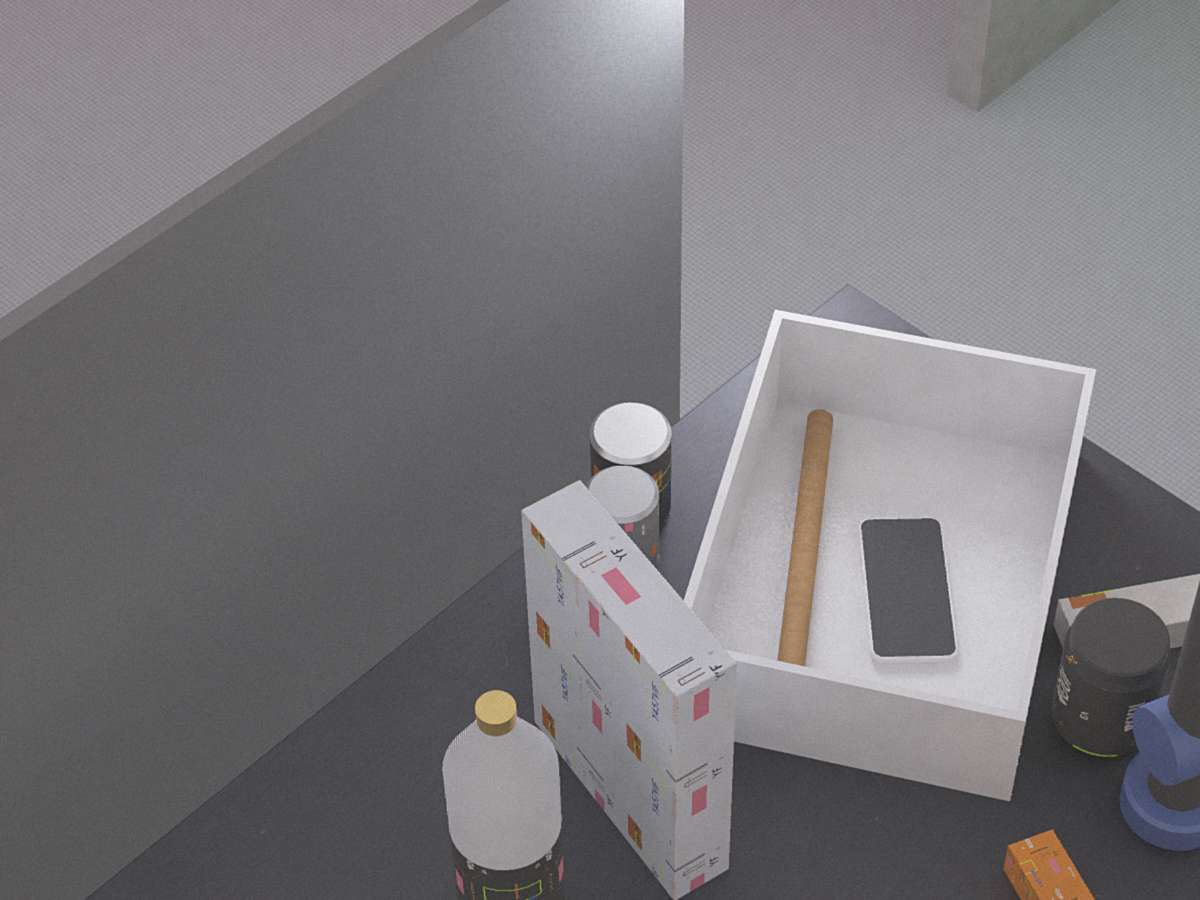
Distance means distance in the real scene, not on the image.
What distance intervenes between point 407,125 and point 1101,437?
1433mm

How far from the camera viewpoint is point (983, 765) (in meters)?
2.172

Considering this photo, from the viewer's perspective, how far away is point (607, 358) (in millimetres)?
2817

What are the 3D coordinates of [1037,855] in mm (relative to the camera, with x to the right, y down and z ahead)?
(359, 333, 2121)

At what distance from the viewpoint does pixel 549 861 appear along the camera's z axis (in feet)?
6.589

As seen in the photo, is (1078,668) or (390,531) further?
(390,531)

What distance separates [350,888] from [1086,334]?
1.741 m

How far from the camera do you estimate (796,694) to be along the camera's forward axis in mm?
2167

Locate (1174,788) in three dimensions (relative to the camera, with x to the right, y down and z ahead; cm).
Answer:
(47.4, 27.9, 212.8)

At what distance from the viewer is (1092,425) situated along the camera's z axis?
3457 millimetres

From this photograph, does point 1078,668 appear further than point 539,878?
Yes

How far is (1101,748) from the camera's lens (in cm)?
221.3

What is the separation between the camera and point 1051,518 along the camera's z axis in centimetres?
239.5

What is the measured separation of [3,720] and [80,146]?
1665mm

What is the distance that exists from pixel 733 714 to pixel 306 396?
2.084 ft

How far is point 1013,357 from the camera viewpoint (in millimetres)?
2368

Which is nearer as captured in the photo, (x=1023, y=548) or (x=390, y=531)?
(x=1023, y=548)
